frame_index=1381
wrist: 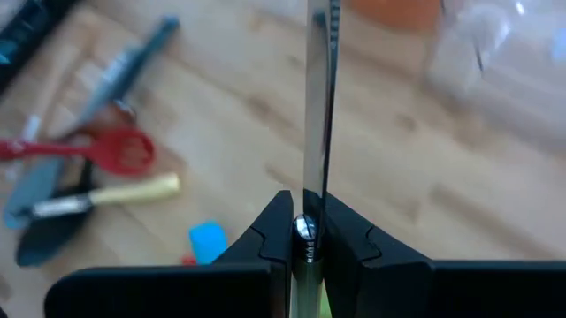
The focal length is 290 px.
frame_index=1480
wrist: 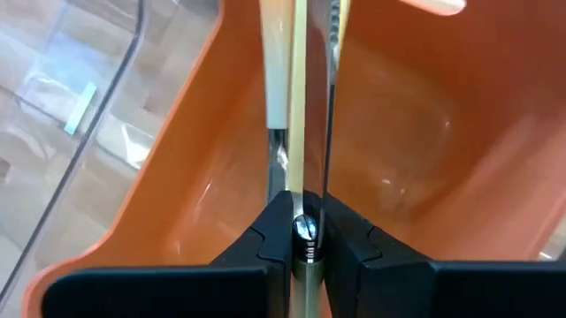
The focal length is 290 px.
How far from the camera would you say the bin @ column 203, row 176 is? Approximately 18.4 cm.
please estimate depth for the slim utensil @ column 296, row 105 Approximately 11.3 cm.
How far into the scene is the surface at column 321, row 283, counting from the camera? Approximately 8.7 cm.
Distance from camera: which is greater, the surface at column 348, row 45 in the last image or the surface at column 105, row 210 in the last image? The surface at column 105, row 210 in the last image.
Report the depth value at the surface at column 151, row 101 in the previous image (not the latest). Approximately 37.5 cm.
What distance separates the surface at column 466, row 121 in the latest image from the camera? Approximately 14.2 cm.
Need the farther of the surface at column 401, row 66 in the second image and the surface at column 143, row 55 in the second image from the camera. The surface at column 143, row 55 in the second image.
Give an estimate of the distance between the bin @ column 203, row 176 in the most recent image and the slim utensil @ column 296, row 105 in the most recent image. Approximately 9.6 cm.
